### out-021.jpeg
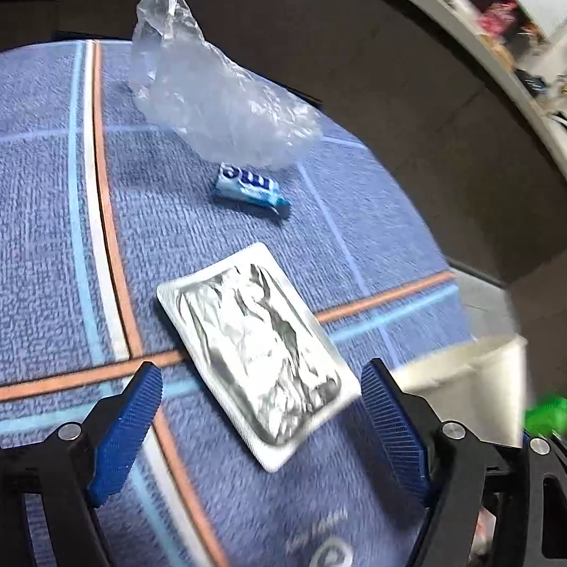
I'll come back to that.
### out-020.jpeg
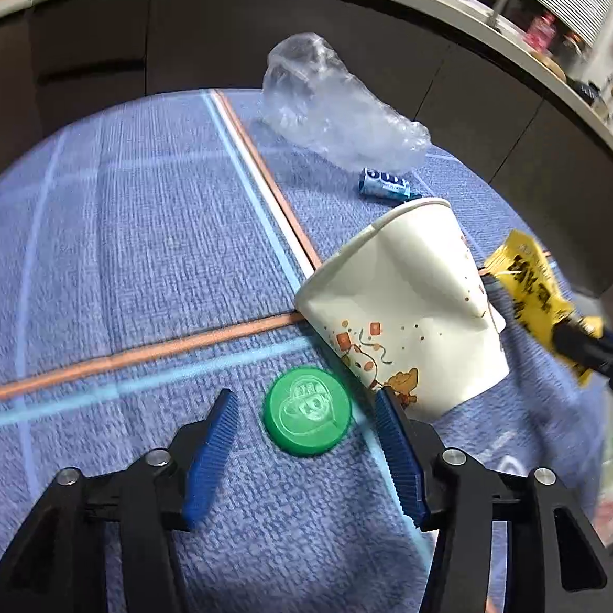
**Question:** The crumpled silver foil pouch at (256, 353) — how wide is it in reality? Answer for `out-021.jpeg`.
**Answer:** Around 9.8 cm.

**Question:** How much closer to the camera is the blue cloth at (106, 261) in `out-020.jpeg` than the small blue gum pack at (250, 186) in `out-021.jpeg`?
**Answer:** 3.9 cm.

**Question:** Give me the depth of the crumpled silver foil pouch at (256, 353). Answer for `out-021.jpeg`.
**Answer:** Around 14.4 cm.

